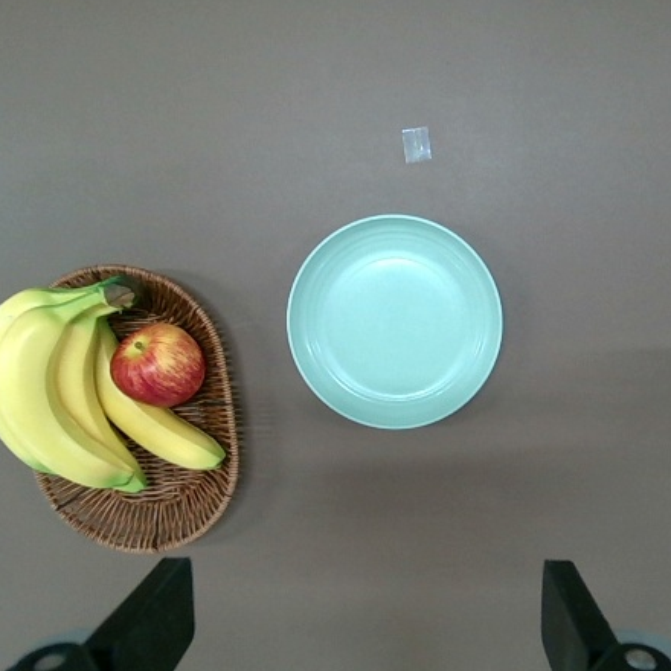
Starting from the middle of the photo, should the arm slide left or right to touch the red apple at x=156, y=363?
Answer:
left
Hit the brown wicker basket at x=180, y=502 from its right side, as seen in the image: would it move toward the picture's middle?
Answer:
no
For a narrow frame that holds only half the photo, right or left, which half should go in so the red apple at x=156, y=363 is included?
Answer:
left
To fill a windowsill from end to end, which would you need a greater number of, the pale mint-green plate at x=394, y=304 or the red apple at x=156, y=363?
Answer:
the red apple
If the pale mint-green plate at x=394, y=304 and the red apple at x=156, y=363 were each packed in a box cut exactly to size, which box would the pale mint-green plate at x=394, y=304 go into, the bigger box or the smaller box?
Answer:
the bigger box
